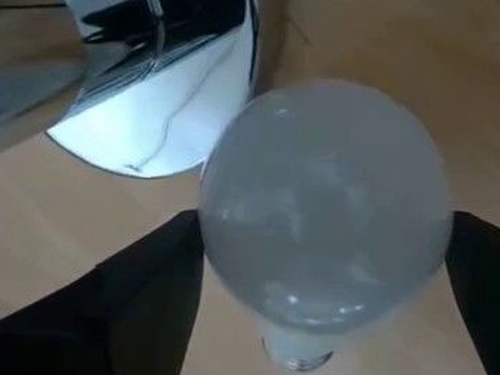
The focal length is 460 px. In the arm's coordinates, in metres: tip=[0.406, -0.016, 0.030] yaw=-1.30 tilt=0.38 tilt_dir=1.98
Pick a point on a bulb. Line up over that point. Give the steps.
Bulb: at (325, 198)
Where the gripper would land: (333, 233)
Offset right in the picture ≈ 0.003 m
Offset up in the picture ≈ 0.019 m
Picture right, in the arm's axes = (cos(yaw), sin(yaw)) = (cos(-1.30), sin(-1.30)) = (0.267, -0.964)
Picture up, in the arm's axes = (-sin(yaw), cos(yaw)) = (0.964, 0.267)
Move = offset right * picture right + offset up * picture up = 0.003 * (0.267, -0.964) + 0.019 * (0.964, 0.267) = (0.019, 0.002) m
New position = tip + move = (0.406, -0.016) + (0.019, 0.002) = (0.425, -0.014) m
Distance to move = sqrt(0.019^2 + 0.002^2) = 0.019 m
Lined up before moving (within 0.02 m)? 0.019 < 0.02, so yes
